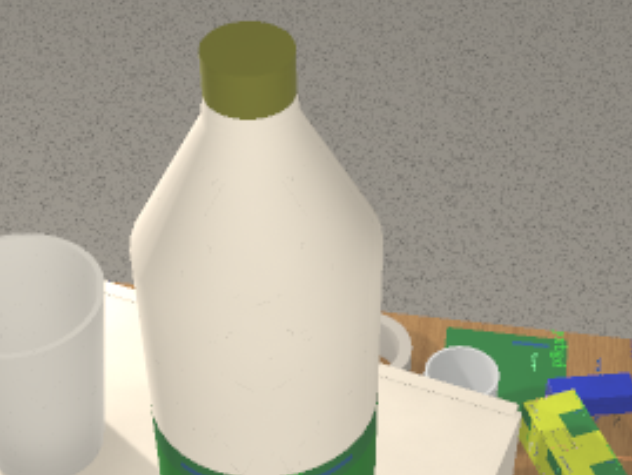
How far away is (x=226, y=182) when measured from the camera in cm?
44.5

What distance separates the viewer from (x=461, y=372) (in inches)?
53.38

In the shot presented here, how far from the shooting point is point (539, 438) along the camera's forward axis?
1.315 metres

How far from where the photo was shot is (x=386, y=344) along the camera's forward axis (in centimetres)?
143.7

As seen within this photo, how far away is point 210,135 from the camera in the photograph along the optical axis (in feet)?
1.461

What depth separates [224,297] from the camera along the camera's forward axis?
453mm

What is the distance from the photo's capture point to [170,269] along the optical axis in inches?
18.14
